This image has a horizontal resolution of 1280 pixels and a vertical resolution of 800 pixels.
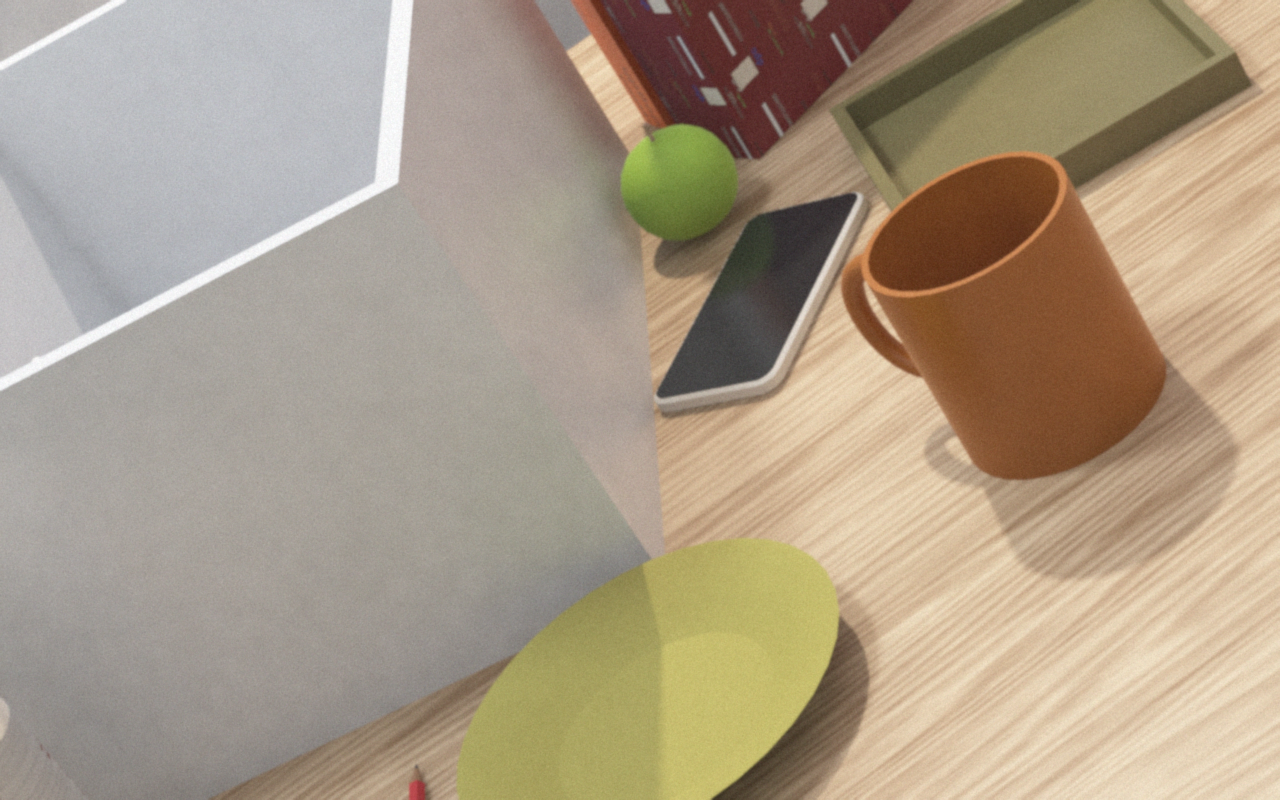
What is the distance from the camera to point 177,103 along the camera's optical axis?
4.991 feet

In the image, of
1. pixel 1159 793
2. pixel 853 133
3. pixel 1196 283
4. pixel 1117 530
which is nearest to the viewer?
pixel 1159 793

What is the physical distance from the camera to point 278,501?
1.191 metres

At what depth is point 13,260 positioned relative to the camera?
148.2cm

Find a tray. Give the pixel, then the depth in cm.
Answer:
(1041, 90), 138.3 cm

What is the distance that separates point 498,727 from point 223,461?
15.8 cm

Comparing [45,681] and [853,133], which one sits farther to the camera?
[853,133]

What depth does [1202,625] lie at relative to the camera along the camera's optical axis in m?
1.020

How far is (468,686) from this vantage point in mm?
1235

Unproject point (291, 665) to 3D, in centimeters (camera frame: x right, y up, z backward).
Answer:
(-15.1, -11.5, -123.5)

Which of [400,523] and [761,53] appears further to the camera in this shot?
[761,53]

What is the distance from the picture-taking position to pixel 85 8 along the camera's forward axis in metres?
1.753

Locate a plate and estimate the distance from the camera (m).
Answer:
(658, 680), 1.158 m

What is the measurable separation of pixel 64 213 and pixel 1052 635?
2.314 feet

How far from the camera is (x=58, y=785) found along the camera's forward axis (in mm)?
1167

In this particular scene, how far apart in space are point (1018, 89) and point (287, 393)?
429 mm

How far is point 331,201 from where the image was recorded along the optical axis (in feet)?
5.101

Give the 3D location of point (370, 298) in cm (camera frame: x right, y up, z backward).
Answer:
(-10.8, 4.1, -114.3)

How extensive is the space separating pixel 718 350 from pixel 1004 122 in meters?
0.183
